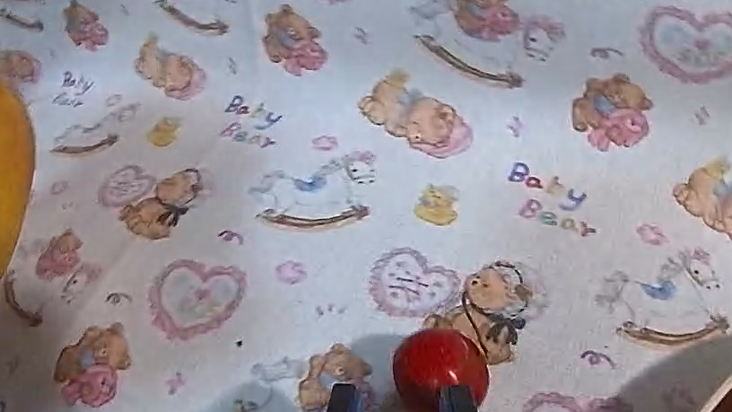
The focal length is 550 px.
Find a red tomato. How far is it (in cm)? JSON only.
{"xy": [434, 359], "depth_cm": 13.4}
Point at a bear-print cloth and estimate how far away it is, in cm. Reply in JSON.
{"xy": [678, 104], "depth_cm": 17.4}
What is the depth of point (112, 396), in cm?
15.9
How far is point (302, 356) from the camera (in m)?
0.165
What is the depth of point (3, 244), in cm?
11.0
